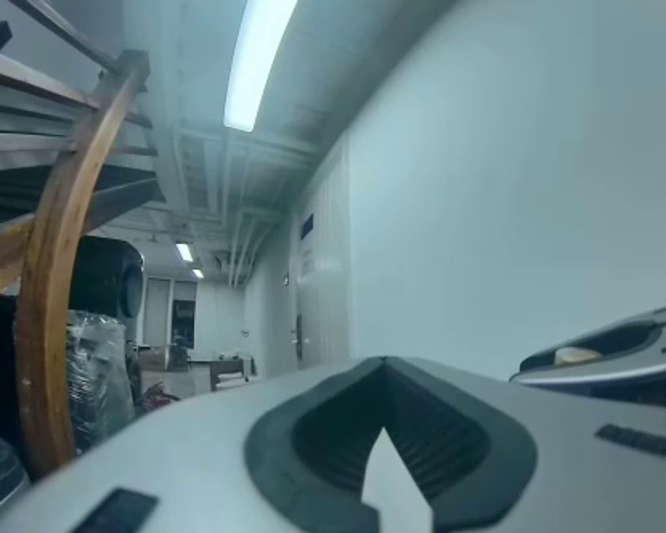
- Estimate the camera's range to the surface at (540, 325).
- About 0.34 m
- Estimate the camera's range to the surface at (424, 204).
- About 0.64 m
- Estimate the camera's range to the surface at (177, 244).
- About 3.24 m
- Estimate the camera's range to the surface at (190, 87).
- About 1.23 m
- Estimate the camera's range to the surface at (339, 119).
- About 1.29 m
- Estimate the camera's range to the surface at (305, 130).
- About 1.64 m
- What's the spatial distance between the surface at (305, 130) and the surface at (276, 296)?
- About 1.59 m
